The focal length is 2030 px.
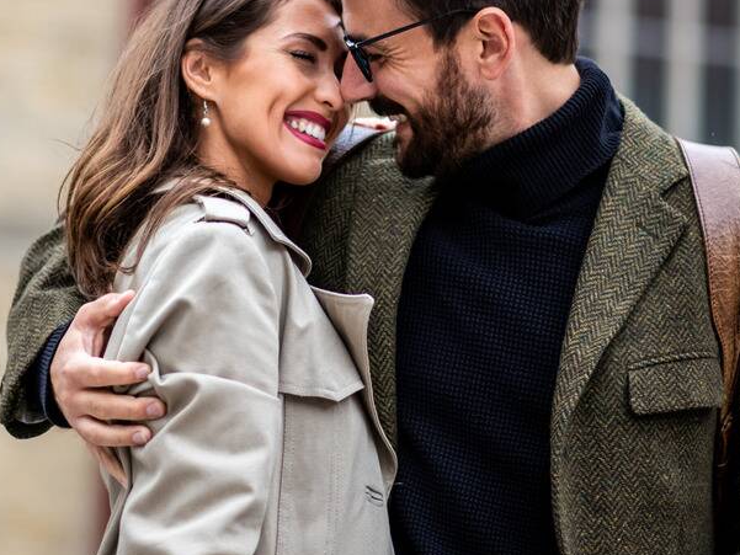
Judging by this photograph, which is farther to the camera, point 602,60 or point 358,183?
point 602,60

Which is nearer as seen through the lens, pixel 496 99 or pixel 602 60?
pixel 496 99

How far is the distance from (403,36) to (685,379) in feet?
2.56

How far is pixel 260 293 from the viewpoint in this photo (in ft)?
10.0

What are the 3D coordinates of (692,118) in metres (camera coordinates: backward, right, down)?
(-11.81, 1.87, -0.92)

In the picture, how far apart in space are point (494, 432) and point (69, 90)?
756 centimetres

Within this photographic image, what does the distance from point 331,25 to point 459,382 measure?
690 millimetres

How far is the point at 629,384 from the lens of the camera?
325cm

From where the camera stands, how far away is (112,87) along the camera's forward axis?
355cm

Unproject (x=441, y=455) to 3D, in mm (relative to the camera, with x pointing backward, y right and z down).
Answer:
(-3268, 114, 286)

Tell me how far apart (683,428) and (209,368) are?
2.68 feet

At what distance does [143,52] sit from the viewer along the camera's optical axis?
3.51m

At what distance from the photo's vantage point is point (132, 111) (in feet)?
11.3

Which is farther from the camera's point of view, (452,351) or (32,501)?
(32,501)

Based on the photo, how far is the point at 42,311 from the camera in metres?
3.42

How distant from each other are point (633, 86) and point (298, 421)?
885 centimetres

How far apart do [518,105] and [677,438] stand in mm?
661

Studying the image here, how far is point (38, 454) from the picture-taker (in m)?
10.3

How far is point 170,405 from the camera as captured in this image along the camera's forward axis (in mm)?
2933

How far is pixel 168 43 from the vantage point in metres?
3.50

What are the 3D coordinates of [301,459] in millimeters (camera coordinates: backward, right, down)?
(-3043, -103, 273)
